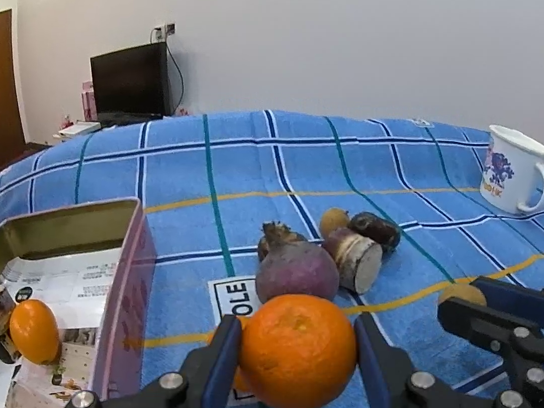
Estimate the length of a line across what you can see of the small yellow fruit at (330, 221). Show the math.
Physical span: about 2.8 cm
Edges: (318, 228), (348, 212)
Apparent span = sqrt((348 - 318)^2 + (228 - 212)^2) = 34 px
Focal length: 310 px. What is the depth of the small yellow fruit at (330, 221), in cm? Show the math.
Distance from the camera = focal length * physical span / apparent span = 310 * 2.8 / 34 = 25.5 cm
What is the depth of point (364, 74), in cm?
112.9
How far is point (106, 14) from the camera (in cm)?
137.1
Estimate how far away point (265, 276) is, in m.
0.169
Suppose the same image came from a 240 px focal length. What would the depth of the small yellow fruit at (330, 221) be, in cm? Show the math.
Distance from the camera = focal length * physical span / apparent span = 240 * 2.8 / 34 = 19.8 cm
